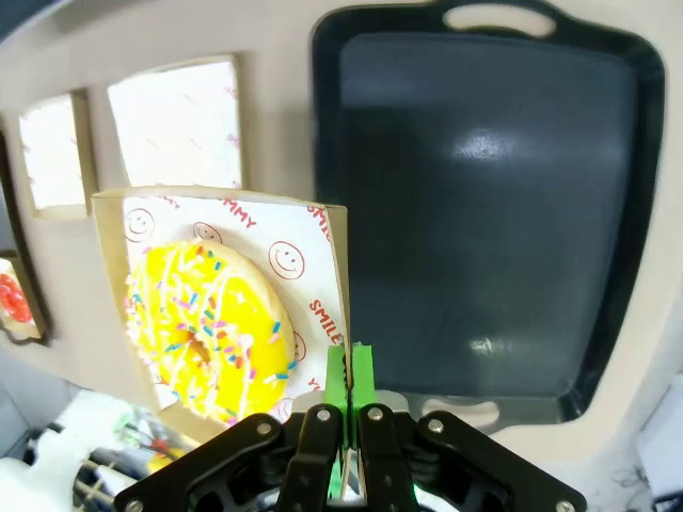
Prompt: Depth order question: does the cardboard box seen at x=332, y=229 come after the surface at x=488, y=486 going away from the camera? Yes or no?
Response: Yes

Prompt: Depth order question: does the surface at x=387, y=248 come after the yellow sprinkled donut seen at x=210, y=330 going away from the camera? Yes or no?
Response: Yes

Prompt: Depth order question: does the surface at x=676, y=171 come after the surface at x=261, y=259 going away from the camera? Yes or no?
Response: Yes

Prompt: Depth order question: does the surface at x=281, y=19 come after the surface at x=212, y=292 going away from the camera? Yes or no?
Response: Yes

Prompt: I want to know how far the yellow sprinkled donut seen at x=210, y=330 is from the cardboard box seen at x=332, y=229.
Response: 2.5 inches

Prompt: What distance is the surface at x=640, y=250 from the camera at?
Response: 10.4 inches

